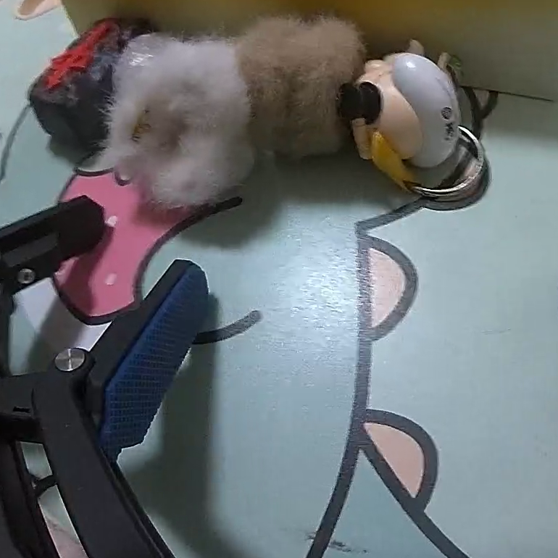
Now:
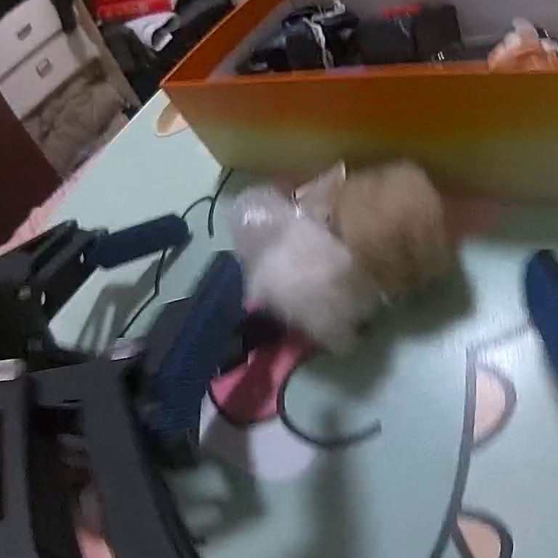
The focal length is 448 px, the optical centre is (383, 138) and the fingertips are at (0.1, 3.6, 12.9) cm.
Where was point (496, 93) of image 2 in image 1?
out of view
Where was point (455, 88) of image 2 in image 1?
out of view
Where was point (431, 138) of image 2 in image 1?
[334, 0]
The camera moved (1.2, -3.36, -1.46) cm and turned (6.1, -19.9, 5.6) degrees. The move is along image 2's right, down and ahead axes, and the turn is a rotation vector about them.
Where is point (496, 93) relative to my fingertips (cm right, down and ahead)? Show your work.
Same point in image 1: out of view, so can't triangulate
Depth ≈ 13.1 cm
Right of the camera = (x - centre x) · depth / focal length = (496 - 383) · 13.1 / 448 = 3.3 cm
Down from the camera = (y - centre y) · depth / focal length = (93 - 138) · 13.1 / 448 = -1.3 cm
From the fingertips = (right, down, depth) - fingertips = (3.3, -1.3, 13.1) - (0.1, 3.6, 12.9) = (3.2, -4.9, 0.2) cm
Between the fingers? no
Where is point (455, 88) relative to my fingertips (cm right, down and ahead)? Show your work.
Same point in image 1: out of view, so can't triangulate
Depth ≈ 13.6 cm
Right of the camera = (x - centre x) · depth / focal length = (455 - 383) · 13.6 / 448 = 2.2 cm
Down from the camera = (y - centre y) · depth / focal length = (88 - 138) · 13.6 / 448 = -1.5 cm
From the fingertips = (right, down, depth) - fingertips = (2.2, -1.5, 13.6) - (0.1, 3.6, 12.9) = (2.1, -5.1, 0.7) cm
Between the fingers? no
